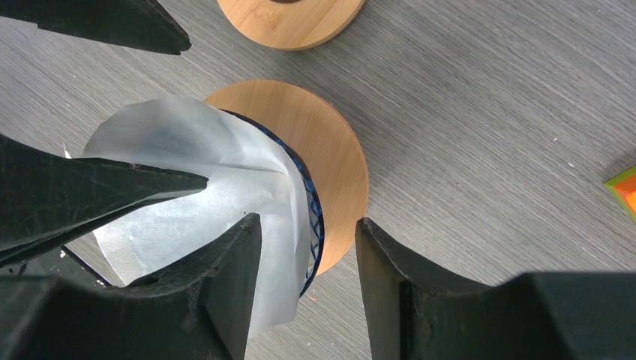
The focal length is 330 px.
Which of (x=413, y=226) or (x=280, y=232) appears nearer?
(x=280, y=232)

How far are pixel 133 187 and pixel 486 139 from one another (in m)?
0.23

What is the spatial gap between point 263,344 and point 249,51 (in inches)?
11.06

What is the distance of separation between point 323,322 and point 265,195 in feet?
0.71

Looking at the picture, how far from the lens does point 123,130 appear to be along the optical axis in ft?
0.41

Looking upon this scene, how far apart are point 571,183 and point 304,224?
0.22 m

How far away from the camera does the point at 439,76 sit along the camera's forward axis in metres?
0.24

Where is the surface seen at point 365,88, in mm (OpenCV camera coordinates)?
(40, -74, 251)

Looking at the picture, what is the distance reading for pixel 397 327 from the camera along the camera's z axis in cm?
7.6

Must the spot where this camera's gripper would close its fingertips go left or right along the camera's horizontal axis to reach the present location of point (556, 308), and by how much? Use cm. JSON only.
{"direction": "right", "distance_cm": 2.7}

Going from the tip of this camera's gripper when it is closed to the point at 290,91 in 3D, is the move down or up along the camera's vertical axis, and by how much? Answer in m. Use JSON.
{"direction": "up", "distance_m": 0.066}

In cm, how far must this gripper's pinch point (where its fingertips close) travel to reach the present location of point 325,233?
3.4

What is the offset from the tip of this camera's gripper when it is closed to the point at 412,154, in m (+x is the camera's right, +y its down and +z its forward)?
(0.080, -0.041, 0.105)

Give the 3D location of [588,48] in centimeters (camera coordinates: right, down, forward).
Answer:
(18.1, -9.0, 21.2)

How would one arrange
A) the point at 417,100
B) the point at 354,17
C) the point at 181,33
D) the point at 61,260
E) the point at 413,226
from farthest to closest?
the point at 61,260 → the point at 413,226 → the point at 417,100 → the point at 354,17 → the point at 181,33

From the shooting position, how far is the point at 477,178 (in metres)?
0.25

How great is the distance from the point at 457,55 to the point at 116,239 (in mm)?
241

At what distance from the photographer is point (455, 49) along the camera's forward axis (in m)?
0.23

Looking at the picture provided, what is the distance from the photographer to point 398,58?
0.24 meters

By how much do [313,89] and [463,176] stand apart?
136 millimetres

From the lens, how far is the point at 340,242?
17.9 cm

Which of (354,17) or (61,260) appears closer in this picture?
(354,17)

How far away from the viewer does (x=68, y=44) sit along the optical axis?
0.30m

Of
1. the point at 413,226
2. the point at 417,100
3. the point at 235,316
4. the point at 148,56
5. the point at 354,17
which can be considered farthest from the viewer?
the point at 148,56

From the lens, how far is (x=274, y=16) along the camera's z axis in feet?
0.75

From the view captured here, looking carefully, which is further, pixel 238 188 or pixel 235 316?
pixel 238 188

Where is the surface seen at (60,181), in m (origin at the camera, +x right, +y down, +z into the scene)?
(-0.060, -0.001, 0.076)
